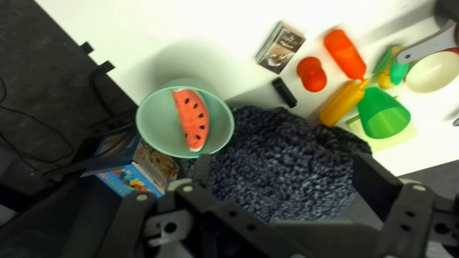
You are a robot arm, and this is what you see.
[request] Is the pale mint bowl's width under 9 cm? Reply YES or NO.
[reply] NO
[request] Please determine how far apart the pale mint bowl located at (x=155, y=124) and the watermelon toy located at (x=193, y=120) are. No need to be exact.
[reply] Approx. 7 cm
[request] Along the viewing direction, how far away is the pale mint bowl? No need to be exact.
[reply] Approx. 49 cm
